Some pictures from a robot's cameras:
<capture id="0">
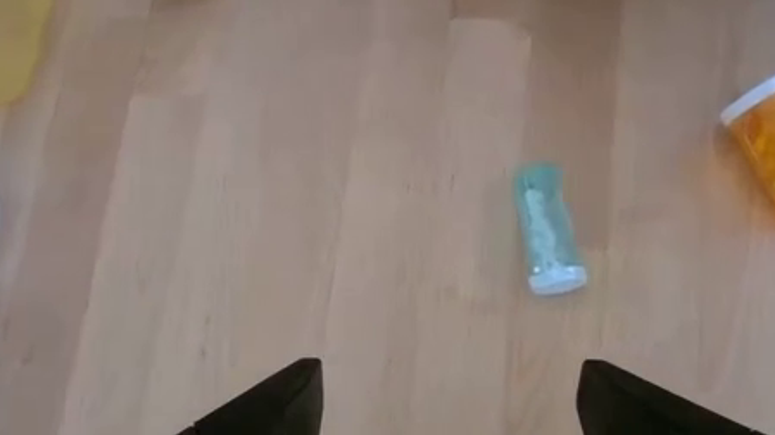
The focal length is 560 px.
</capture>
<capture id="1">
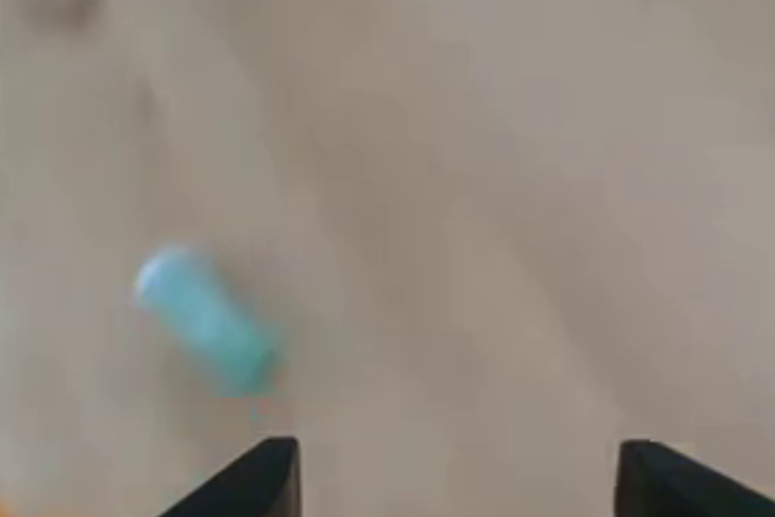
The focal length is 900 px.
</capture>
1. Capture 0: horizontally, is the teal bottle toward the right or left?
Right.
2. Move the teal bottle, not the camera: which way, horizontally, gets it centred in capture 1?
Right.
